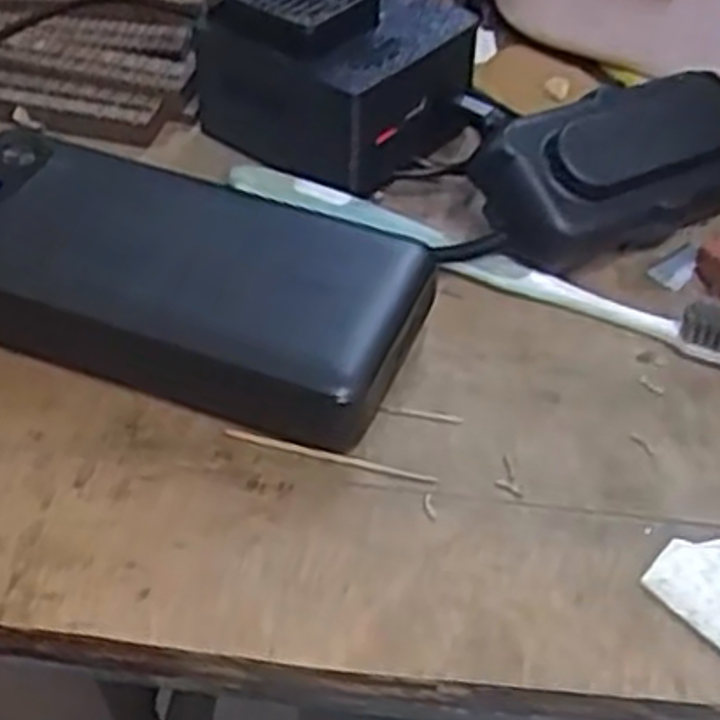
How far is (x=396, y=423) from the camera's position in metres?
0.321

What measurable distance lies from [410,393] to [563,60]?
7.63 inches

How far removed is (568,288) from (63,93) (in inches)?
7.91

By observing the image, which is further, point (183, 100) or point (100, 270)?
point (183, 100)

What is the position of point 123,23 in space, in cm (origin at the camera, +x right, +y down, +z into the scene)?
(-9.5, -13.5, 44.8)

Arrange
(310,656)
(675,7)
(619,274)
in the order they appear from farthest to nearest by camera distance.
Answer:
1. (675,7)
2. (619,274)
3. (310,656)

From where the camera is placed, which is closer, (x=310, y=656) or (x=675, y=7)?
(x=310, y=656)

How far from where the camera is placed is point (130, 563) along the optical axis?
28.4 cm

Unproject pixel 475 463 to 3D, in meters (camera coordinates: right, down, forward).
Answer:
(0.032, 0.029, 0.311)

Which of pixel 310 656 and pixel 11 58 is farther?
pixel 11 58

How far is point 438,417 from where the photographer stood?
1.058 feet

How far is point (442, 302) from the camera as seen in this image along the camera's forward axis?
353 mm

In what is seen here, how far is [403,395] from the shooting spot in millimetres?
327

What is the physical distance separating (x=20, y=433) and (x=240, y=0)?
165 millimetres

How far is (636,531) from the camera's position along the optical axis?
0.295 metres

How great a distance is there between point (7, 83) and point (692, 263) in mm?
257

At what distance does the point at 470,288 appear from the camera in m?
0.359

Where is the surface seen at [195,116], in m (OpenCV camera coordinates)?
(-0.061, -0.090, 0.415)

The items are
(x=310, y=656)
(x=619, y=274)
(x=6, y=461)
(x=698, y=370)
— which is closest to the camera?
(x=310, y=656)

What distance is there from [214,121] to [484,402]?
157 mm

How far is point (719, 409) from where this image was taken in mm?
328

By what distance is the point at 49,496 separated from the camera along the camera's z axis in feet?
0.977
